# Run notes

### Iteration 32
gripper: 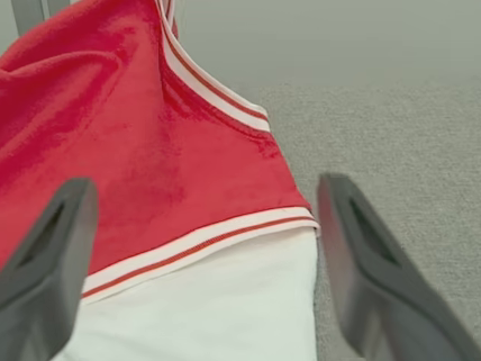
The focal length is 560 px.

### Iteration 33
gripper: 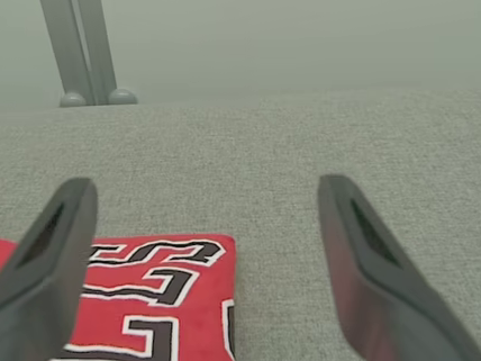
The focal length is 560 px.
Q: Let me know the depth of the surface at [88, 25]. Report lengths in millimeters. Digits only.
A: 707
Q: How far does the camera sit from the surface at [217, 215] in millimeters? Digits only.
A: 314
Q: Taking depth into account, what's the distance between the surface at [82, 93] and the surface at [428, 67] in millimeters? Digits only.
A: 471
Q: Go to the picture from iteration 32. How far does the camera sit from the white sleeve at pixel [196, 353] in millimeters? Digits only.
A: 212
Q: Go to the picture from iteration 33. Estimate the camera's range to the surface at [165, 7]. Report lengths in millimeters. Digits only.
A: 695
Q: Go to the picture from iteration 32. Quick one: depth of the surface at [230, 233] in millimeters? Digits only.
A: 272
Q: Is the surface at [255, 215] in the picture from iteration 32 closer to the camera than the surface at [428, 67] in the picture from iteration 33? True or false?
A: True
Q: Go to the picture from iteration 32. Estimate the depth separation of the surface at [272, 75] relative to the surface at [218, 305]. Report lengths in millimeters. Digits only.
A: 548
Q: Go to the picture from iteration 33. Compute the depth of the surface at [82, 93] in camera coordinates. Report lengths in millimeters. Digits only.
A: 764
